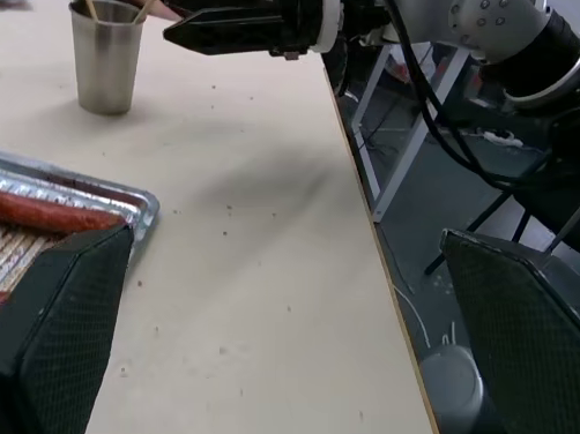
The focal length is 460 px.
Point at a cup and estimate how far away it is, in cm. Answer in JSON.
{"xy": [108, 54], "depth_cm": 39.2}
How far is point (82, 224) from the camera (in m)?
0.270
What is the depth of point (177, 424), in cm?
20.2
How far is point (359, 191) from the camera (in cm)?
39.6
